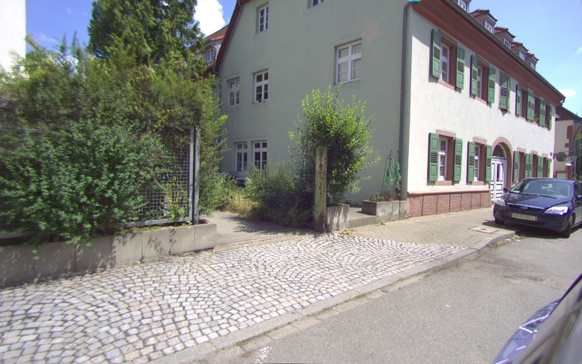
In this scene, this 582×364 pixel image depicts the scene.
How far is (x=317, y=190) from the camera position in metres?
7.12

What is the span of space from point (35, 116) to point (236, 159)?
12367mm

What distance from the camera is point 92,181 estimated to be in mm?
3889

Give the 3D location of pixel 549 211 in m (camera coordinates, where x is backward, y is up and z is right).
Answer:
(-7.84, -0.82, 6.84)

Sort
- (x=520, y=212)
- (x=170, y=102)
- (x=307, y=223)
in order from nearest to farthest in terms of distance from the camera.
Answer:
(x=170, y=102) < (x=307, y=223) < (x=520, y=212)

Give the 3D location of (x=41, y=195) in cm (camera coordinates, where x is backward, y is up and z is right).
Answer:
(-361, -20, -296)

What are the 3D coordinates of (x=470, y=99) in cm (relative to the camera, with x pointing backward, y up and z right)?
(-1212, 304, 740)

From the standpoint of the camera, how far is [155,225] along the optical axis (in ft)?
16.1

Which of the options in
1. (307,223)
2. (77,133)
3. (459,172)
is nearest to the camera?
(77,133)

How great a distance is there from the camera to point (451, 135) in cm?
1126

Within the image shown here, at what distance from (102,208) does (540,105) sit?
929 inches

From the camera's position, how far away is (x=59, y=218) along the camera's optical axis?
12.0 ft

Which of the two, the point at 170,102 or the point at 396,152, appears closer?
the point at 170,102

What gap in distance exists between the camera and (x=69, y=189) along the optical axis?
3.76m

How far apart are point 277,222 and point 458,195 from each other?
789 centimetres

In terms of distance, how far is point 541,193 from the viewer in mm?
8591

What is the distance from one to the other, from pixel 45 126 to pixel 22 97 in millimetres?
575

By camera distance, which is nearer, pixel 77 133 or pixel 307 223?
pixel 77 133

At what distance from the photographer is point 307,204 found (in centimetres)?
765

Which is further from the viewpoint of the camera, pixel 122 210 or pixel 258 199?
pixel 258 199

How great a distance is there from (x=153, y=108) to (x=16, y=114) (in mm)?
1690

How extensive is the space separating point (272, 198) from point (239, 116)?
28.5 feet

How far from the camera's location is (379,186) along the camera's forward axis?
33.4ft
